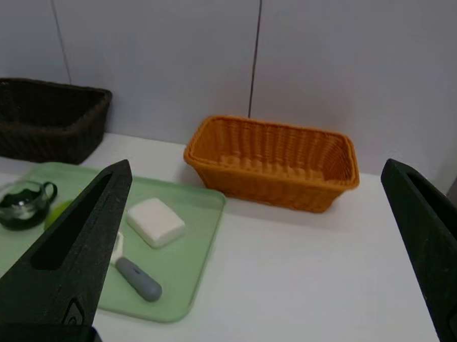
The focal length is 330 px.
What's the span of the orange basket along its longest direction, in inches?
11.3 inches
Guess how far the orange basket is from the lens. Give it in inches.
27.1 inches
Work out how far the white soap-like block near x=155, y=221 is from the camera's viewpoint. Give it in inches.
19.9 inches
